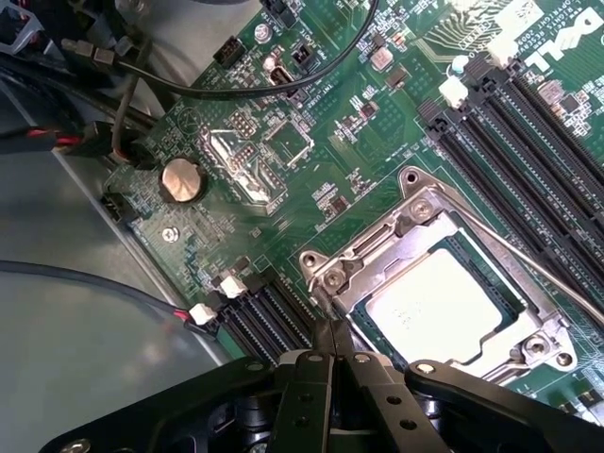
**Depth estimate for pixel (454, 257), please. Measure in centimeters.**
14.7

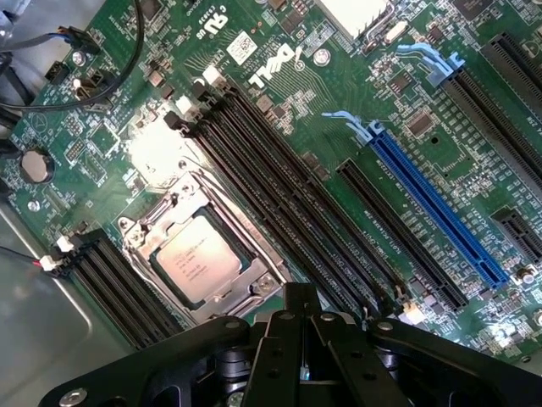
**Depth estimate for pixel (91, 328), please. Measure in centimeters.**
21.7

